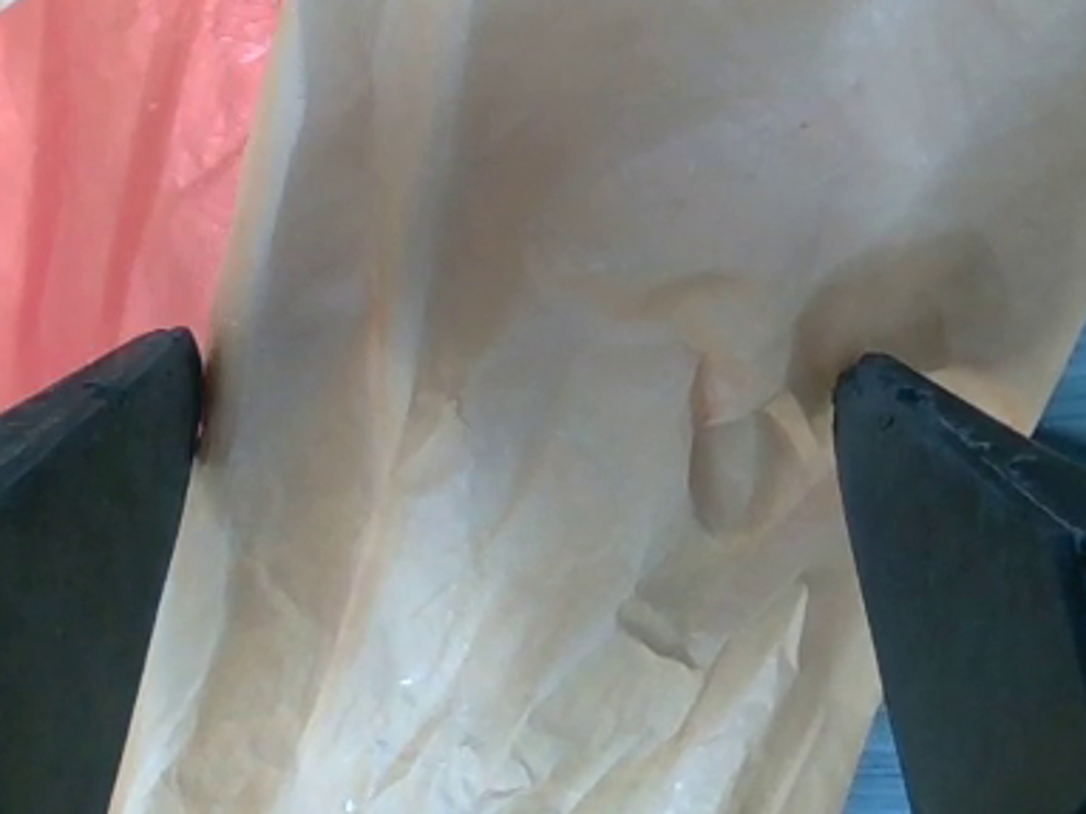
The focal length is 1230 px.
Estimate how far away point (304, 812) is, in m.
0.167
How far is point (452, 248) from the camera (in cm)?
14.4
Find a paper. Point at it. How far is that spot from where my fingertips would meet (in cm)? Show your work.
Where the fingertips would meet: pixel (509, 378), depth ~ 14.9 cm
Paper: pixel (741, 29), depth ~ 13.8 cm
Forward = object depth - fingertip depth = 13.8 - 14.9 = -1.1 cm
Right of the fingertips ~ 2.6 cm
Down from the fingertips ~ -4.0 cm
Straight-line distance = sqrt(forward**2 + right**2 + down**2) = sqrt((-1.1)**2 + 2.6**2 + (-4.0)**2) = 4.9 cm
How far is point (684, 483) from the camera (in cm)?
15.1
